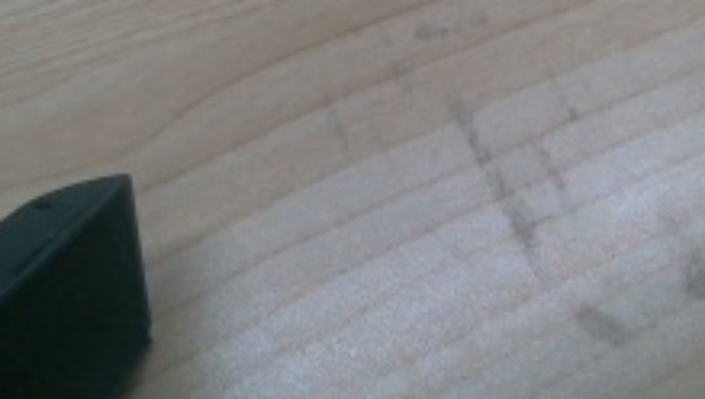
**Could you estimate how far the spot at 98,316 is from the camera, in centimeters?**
7.9 cm

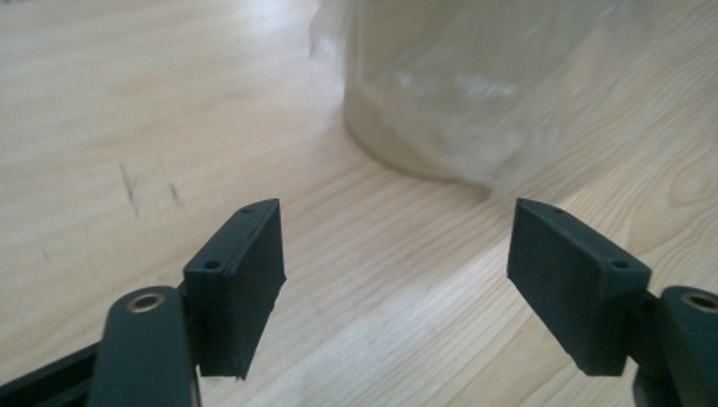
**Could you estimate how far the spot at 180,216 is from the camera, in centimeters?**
19.6 cm

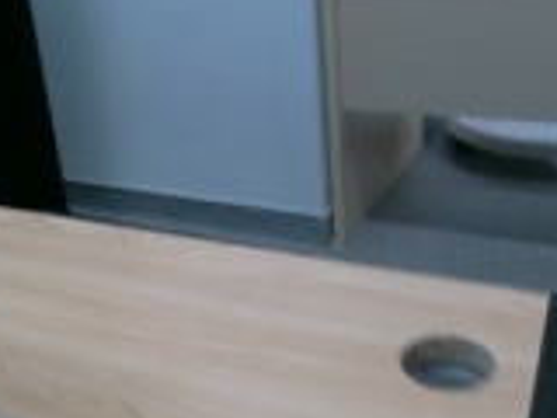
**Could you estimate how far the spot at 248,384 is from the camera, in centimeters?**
40.9 cm

